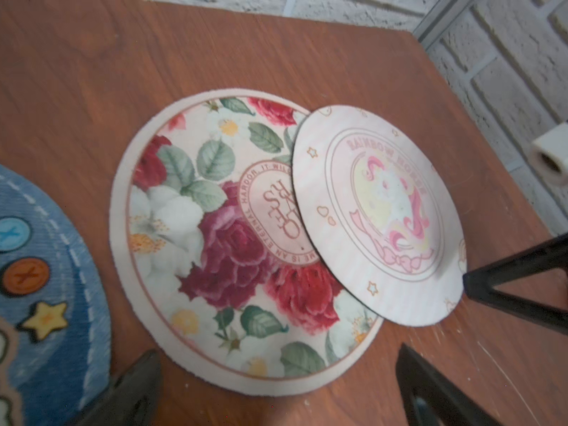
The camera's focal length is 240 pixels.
Query: Which side border of the image, right or left, has less space between it and the blue coaster at (28, 320)?
A. right
B. left
Result: B
Query: With 12 o'clock as straight ahead, which is closer to the direction of the blue coaster at (28, 320) for a viewer in front of the camera looking back at it: 3 o'clock or 9 o'clock?
A. 3 o'clock
B. 9 o'clock
Result: A
